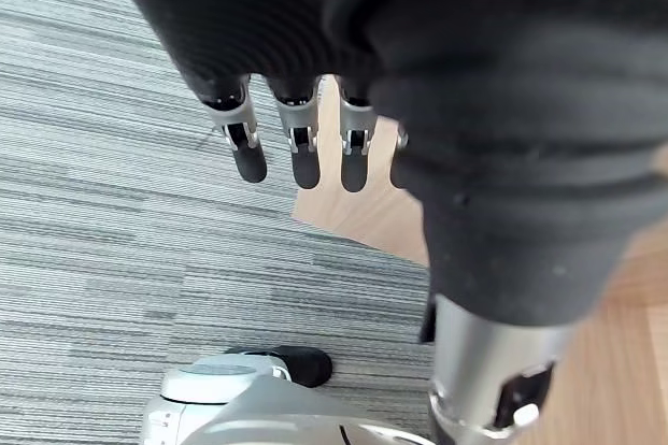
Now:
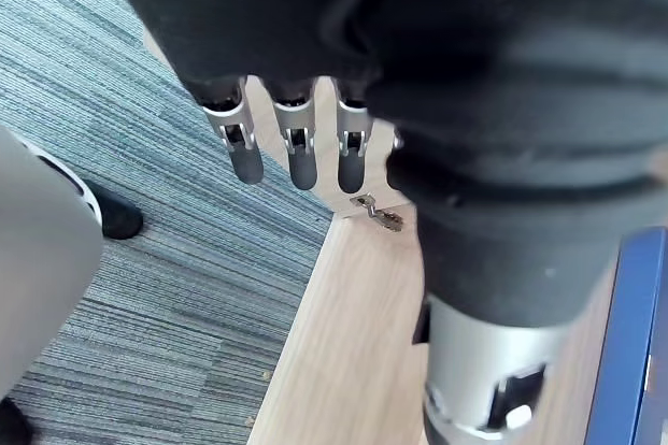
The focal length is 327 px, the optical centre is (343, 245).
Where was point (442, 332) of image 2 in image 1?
on the gripper
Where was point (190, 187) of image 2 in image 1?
[355, 313]
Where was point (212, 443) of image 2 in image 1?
out of view
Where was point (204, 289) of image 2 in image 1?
[398, 404]
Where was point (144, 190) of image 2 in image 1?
[323, 331]
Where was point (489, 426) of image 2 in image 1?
on the gripper
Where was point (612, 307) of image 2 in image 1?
out of view
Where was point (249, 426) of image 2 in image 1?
out of view
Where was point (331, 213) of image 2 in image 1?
hidden
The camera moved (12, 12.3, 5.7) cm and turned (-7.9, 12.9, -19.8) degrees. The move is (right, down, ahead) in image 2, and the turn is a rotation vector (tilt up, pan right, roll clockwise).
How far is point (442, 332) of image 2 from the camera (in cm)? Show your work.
Match in image 1: it moves with the camera, so can't triangulate
Estimated depth ≈ 6.2 cm
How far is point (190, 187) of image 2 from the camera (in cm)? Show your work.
Match in image 1: (355, 313)
Lens distortion: small
With the camera's turn undone = (355, 313) rotated by (7.9, -12.9, 19.8) degrees = (266, 256)
Shift in x = 266 - 190 = 76 px
Pixels from centre = 266 - 343 = -77 px
Depth = (focal length * move right - pixels from centre * move ahead) / shift = (327 * 12 - (-77) * 5.7) / 76 = (3924 - (-438.9)) / 76 = 4362.9 / 76 = 57.4 cm
